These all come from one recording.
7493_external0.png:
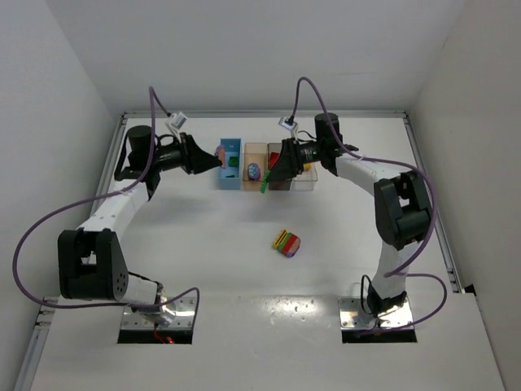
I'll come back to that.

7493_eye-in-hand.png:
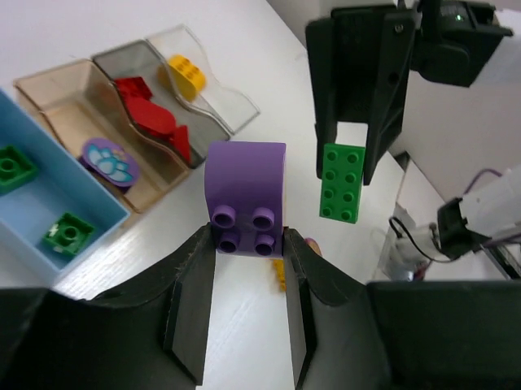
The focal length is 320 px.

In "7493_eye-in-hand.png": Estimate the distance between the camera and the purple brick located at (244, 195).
Its depth is about 12.3 cm.
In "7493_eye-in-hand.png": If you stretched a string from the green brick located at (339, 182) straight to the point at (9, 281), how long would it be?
Somewhere around 29.2 cm.
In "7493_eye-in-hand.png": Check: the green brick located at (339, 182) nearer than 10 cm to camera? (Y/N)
N
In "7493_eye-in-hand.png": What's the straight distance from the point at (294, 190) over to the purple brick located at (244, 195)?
They're about 42.5 cm apart.
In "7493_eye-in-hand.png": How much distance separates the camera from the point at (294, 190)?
Its depth is about 54.3 cm.
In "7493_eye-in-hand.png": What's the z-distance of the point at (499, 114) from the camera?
Maybe 70.2 cm.
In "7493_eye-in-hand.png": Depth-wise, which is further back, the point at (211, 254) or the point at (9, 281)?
The point at (9, 281) is the farther one.
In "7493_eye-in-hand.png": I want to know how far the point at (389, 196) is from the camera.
That's 72.7 cm.
